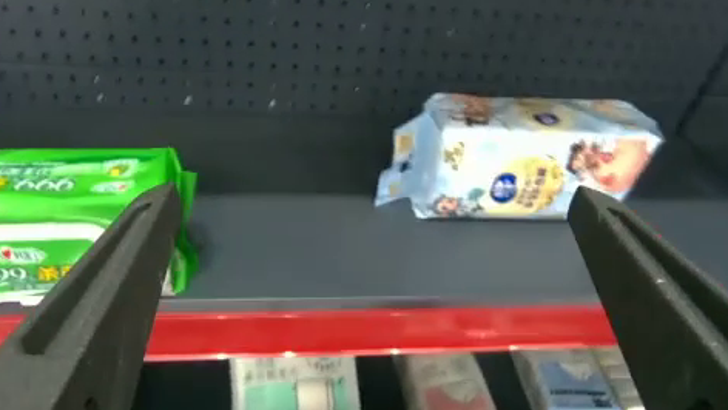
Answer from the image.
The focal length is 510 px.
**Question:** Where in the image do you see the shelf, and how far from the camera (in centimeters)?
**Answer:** (309, 253), 44cm

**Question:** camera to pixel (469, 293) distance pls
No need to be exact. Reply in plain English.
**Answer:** Close to 42cm.

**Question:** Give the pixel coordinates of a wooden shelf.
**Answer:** The camera can't see the wooden shelf from here.

